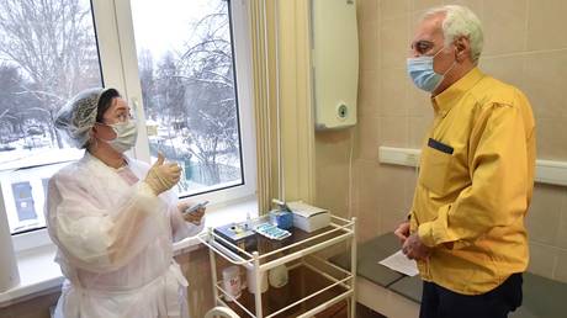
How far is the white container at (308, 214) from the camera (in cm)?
150.2
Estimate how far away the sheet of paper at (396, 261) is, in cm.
156.8
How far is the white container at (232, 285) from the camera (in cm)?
148.3
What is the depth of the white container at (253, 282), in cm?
156.2
